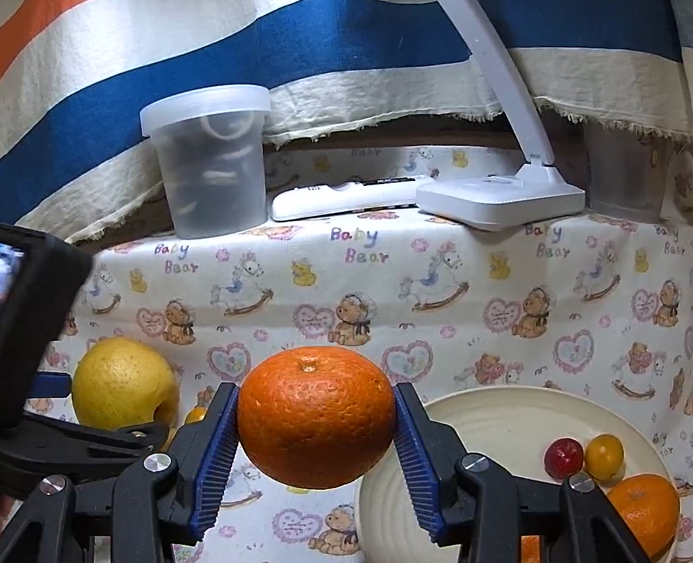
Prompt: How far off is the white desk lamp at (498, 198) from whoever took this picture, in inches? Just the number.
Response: 8.6

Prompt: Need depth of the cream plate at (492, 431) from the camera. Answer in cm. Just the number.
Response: 23.4

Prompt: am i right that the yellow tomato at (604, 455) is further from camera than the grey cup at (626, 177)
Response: No.

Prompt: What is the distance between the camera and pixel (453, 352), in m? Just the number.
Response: 0.253

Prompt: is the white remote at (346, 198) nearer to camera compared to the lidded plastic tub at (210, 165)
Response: No.

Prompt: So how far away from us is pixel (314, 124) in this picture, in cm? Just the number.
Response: 26.4

